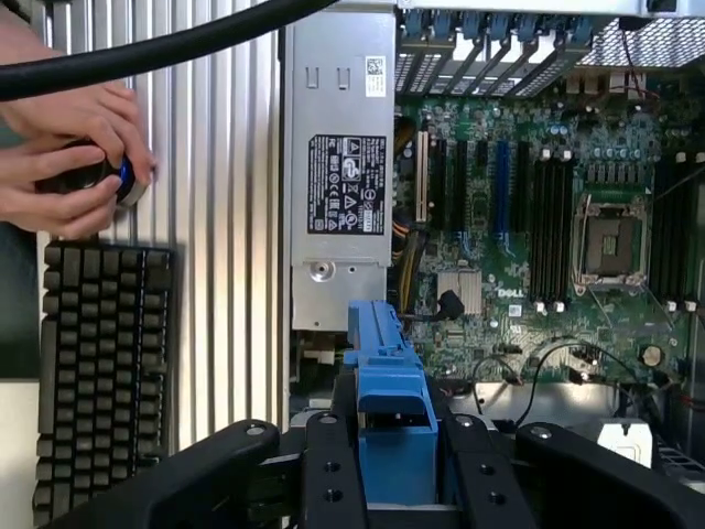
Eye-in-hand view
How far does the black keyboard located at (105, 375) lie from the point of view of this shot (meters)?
0.429

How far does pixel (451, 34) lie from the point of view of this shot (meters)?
0.309

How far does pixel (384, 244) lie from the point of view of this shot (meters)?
0.287

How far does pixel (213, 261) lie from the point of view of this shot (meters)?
0.454

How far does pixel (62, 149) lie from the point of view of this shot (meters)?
0.398

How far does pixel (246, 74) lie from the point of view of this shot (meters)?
0.440

